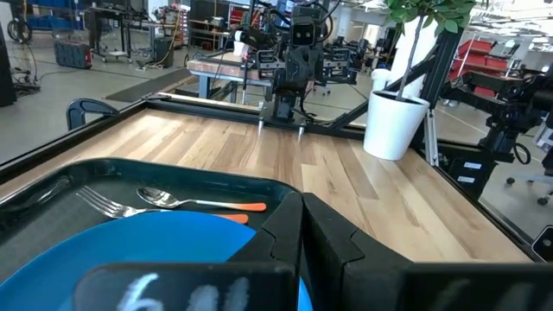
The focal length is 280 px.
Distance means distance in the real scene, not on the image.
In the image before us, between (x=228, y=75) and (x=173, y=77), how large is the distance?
3218mm

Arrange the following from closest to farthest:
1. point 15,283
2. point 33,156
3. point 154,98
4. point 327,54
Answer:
point 15,283
point 33,156
point 327,54
point 154,98

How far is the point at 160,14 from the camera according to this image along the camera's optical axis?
176.09 inches

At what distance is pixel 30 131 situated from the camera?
88.85 inches

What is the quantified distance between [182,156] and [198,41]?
15.515 feet

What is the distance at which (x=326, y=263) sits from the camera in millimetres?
72

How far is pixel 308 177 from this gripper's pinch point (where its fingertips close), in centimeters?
40.5

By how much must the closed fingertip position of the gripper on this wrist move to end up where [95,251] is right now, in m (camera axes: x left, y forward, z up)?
(0.188, 0.160, -0.072)

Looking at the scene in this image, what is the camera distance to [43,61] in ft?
13.258

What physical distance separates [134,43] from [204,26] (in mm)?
1326

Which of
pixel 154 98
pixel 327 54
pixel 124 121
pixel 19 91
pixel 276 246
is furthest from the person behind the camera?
pixel 19 91

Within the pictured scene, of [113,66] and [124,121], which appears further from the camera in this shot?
[113,66]

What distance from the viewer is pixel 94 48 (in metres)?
4.579

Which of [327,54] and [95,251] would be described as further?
[327,54]

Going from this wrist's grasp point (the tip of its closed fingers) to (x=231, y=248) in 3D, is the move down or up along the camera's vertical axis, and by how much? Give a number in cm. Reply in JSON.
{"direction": "down", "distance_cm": 8.0}

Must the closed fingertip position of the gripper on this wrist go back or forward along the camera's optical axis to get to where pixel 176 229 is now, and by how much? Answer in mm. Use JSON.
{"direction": "forward", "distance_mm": 208}

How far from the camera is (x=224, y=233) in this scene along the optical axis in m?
0.319

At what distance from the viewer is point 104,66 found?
4534mm

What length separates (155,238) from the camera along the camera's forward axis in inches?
11.99

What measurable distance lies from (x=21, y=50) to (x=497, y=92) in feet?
16.798

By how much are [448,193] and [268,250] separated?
0.578m

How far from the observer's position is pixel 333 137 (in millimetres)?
741

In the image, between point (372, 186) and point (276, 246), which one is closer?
point (276, 246)

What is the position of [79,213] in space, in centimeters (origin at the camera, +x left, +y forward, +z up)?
(24.1, 33.6, -6.7)

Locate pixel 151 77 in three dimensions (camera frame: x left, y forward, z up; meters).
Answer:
(1.981, 4.350, 1.265)

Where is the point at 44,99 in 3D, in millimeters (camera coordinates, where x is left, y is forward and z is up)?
(2484, 2938, 621)

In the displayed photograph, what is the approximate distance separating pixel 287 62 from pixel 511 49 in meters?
4.249
